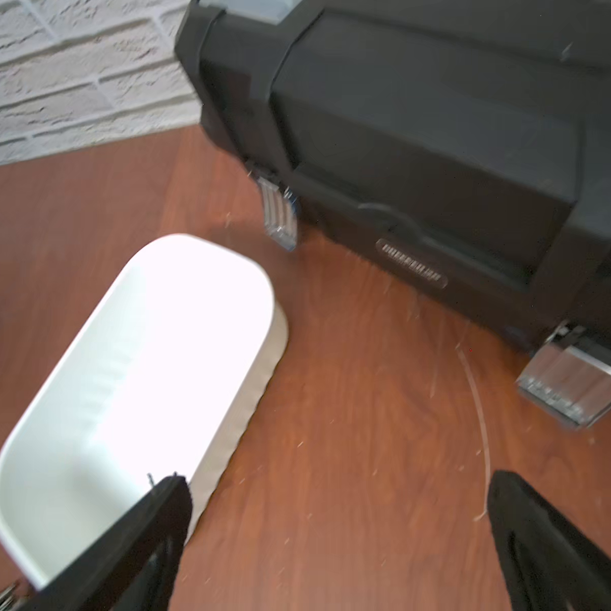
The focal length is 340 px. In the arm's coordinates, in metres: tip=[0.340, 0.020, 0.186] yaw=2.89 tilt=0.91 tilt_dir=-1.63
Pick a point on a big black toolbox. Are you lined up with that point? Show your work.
Big black toolbox: at (503, 158)
Spot straight below the gripper: (402, 477)
Gap right in the picture ≈ 0.060 m
Gap up in the picture ≈ 0.108 m
Picture right, in the arm's axes = (cos(yaw), sin(yaw)) = (cos(2.89), sin(2.89)) = (-0.969, 0.249)
Picture up, in the arm's axes = (-sin(yaw), cos(yaw)) = (-0.249, -0.969)
Move = gap right × picture right + gap up × picture up = 0.060 × (-0.969, 0.249) + 0.108 × (-0.249, -0.969) = (-0.085, -0.090) m
Goal = tip + move = (0.340, 0.020) + (-0.085, -0.090) = (0.255, -0.070) m
Distance to move = √((-0.085)² + (-0.090)²) = 0.124 m
Lined up (within 0.02 m)? 0.124 ≥ 0.02, so no
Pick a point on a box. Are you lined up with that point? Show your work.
Box: at (240, 403)
Spot straight below the gripper: (402, 477)
Gap right in the picture ≈ -0.109 m
Gap up in the picture ≈ 0.045 m
Picture right, in the arm's axes = (cos(yaw), sin(yaw)) = (cos(2.89), sin(2.89)) = (-0.969, 0.249)
Picture up, in the arm's axes = (-sin(yaw), cos(yaw)) = (-0.249, -0.969)
Move = gap right × picture right + gap up × picture up = -0.109 × (-0.969, 0.249) + 0.045 × (-0.249, -0.969) = (0.094, -0.071) m
Goal = tip + move = (0.340, 0.020) + (0.094, -0.071) = (0.434, -0.051) m
Distance to move = √(0.094² + (-0.071)²) = 0.118 m
Lined up (within 0.02 m)? 0.118 ≥ 0.02, so no
